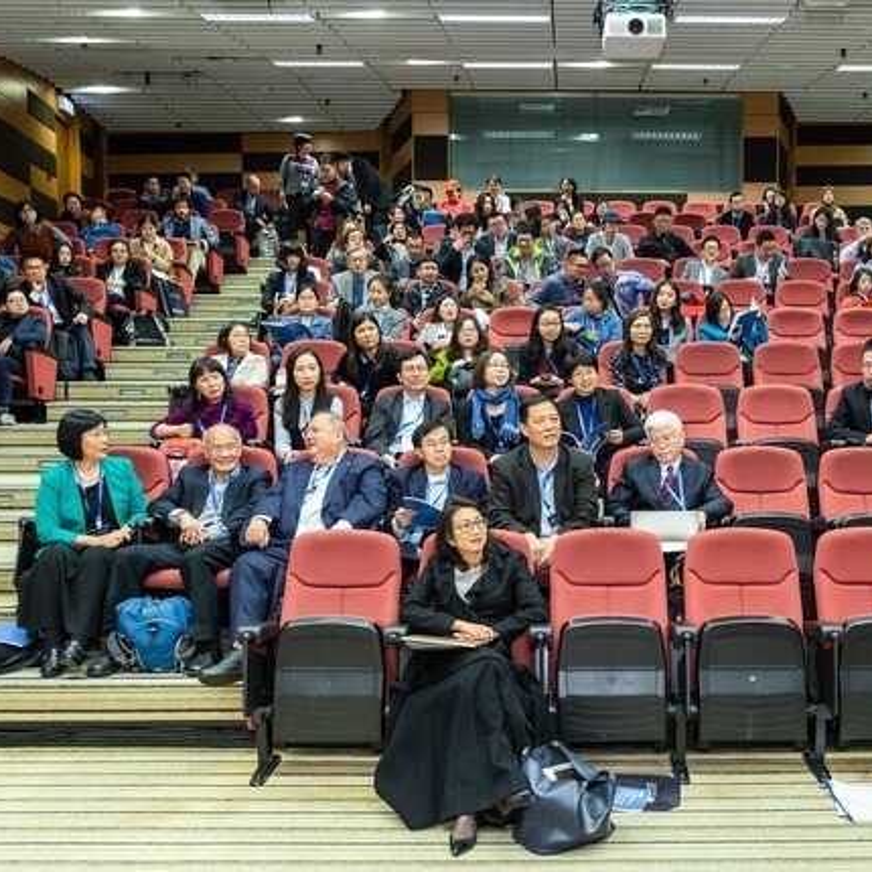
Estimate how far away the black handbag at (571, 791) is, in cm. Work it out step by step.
Opposite edges: (555, 740), (555, 854)
True size ≈ 32.7 cm
Size in pixels = 854 - 740 = 114 px
Focal length ≈ 1070 px
Depth = focal length × true size / size in pixels = 1070 × 32.7 / 114 = 306.9 cm
